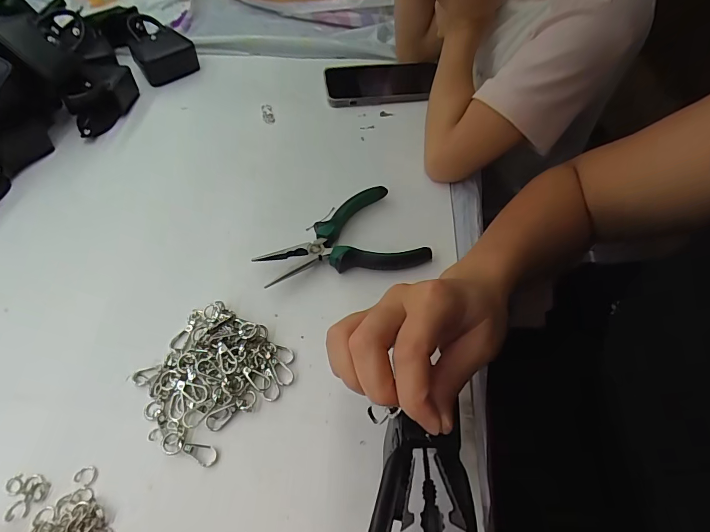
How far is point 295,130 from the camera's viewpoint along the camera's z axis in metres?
0.474

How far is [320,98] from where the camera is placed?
514 mm

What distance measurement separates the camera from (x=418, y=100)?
20.45 inches

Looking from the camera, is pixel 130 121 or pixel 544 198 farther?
pixel 130 121

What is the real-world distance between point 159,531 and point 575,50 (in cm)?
49.3

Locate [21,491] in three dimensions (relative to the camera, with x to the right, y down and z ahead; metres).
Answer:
(-0.225, 0.152, 0.238)

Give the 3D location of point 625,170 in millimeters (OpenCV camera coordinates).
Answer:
(208, -73, 314)

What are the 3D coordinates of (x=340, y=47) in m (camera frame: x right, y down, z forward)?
(-0.022, -0.318, 0.582)

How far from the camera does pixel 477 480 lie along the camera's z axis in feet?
0.846

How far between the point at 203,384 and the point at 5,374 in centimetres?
17.2

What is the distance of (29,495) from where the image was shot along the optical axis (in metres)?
0.236

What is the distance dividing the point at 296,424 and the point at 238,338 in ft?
0.268

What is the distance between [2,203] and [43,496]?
32.5cm

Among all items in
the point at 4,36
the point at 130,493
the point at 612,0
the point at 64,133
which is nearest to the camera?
the point at 130,493

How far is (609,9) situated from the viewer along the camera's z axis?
0.348 metres

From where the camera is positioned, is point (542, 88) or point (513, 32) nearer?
point (542, 88)

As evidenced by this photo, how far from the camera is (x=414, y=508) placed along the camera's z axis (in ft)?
0.552

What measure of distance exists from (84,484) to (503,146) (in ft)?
1.484

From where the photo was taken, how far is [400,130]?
492 mm

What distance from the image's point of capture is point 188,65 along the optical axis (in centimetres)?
54.0

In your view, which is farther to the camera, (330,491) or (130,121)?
(130,121)

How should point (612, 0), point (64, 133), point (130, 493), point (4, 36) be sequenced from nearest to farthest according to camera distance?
point (130, 493)
point (612, 0)
point (4, 36)
point (64, 133)

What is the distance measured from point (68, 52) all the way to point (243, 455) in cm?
49.4
